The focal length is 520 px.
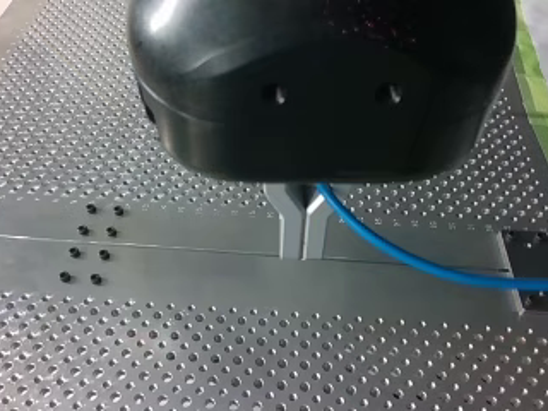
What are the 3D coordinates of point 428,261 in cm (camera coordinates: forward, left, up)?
(54.3, -16.1, -5.8)

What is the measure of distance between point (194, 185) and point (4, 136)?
254 millimetres

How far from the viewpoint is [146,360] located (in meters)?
0.457

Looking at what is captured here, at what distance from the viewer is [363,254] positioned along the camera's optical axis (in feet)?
1.789

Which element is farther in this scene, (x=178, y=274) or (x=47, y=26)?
(x=47, y=26)

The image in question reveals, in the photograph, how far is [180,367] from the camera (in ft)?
1.503

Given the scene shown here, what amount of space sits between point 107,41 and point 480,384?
2.243ft

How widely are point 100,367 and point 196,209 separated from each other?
0.651 feet

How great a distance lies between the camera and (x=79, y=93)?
710 mm

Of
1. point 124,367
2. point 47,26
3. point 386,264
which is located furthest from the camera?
point 47,26

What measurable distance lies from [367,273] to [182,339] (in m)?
0.195

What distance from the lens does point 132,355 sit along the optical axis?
460 mm

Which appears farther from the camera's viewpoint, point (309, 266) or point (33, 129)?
point (33, 129)

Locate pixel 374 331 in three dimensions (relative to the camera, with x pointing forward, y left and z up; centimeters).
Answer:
(48.6, -9.4, -11.8)

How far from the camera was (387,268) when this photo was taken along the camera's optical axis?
534 millimetres

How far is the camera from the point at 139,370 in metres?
0.450

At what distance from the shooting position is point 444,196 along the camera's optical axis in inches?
23.84

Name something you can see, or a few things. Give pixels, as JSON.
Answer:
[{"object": "blue cable", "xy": [410, 257]}]
